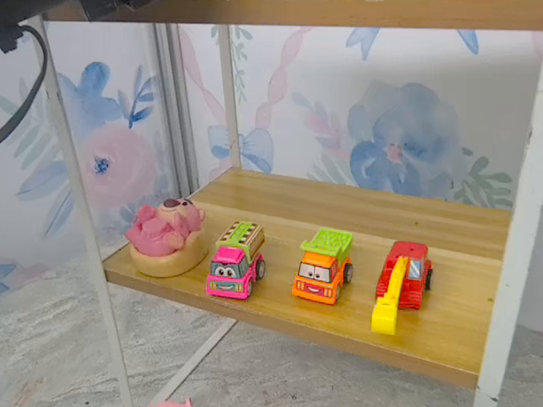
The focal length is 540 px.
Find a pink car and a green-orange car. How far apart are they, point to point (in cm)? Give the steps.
Pink car: pixel (234, 271), depth ≈ 35.2 cm
Green-orange car: pixel (326, 267), depth ≈ 33.9 cm
Gap across the image ≈ 5.9 cm
Depth gap = 35.2 - 33.9 = 1.3 cm
Total distance = √(gap across the image² + depth gap²) = √(5.9² + 1.3²) = 6.0 cm
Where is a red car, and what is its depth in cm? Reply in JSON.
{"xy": [412, 281], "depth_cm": 33.2}
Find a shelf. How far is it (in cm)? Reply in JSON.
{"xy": [458, 295], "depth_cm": 35.1}
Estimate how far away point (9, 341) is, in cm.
61.3
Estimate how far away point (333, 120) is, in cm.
68.2
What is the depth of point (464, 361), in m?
0.30
